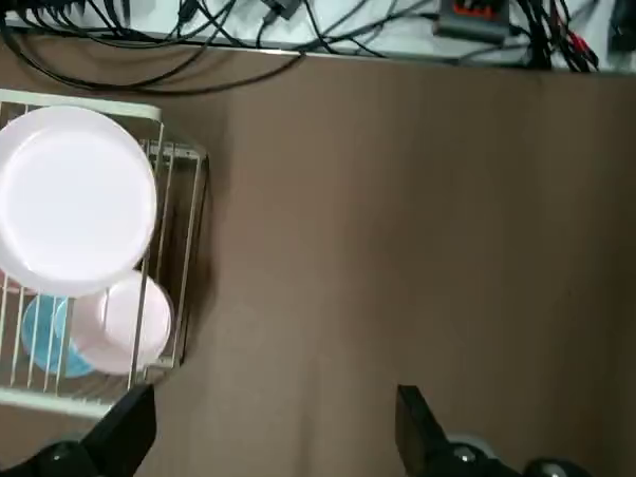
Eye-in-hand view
Question: How far to go forward till I'm level with the large pale round plate at pixel (63, 192)? Report lengths in inches.
Answer: Approximately 10.2 inches.

Question: Should the jaws be shifted right to match up with the silver rack at pixel (42, 393)?
Answer: No.

Question: How far do I need to slide sideways to line up with the large pale round plate at pixel (63, 192)? Report lengths in inches.
Answer: Left: 9.1 inches.

Question: What vertical jog, in the end effector's frame, puts the fingertips in line with the silver rack at pixel (42, 393)? Report lengths in inches.
Answer: Down: 4.9 inches.

